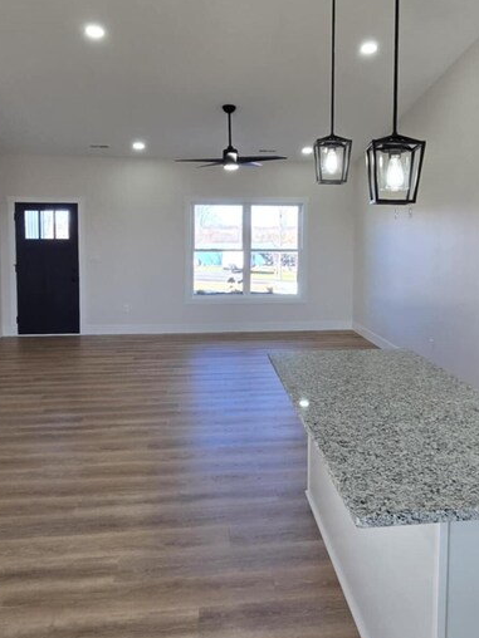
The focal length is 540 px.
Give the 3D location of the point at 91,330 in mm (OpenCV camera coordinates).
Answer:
(-2265, 146, 8645)

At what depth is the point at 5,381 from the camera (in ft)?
20.3

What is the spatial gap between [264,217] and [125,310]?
2.63 m

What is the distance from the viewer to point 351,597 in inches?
94.8

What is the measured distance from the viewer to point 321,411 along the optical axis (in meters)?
2.14

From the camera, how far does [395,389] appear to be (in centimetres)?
239

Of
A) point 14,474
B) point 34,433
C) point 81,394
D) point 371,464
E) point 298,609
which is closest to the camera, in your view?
point 371,464

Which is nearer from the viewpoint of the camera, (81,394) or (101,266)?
(81,394)

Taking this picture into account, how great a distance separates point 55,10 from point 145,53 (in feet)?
2.88

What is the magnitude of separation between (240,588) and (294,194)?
6667 millimetres

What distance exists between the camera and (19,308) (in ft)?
28.2

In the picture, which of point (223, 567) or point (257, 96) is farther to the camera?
point (257, 96)

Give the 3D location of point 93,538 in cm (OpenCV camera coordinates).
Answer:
(-76, 114, 305)

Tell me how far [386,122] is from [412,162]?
5.02 metres

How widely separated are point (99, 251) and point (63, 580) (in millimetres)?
6249

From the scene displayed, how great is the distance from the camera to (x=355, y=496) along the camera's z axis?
1.45 meters

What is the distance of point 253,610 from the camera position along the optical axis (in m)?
2.44

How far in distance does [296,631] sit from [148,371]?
174 inches

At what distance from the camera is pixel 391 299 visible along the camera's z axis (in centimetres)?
684

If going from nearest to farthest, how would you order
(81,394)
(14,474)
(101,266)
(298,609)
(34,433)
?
(298,609) < (14,474) < (34,433) < (81,394) < (101,266)

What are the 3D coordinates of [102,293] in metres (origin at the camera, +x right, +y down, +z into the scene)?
(-2.09, -0.43, 8.55)

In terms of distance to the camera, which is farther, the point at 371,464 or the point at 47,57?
the point at 47,57

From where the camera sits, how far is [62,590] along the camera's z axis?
2.64 meters
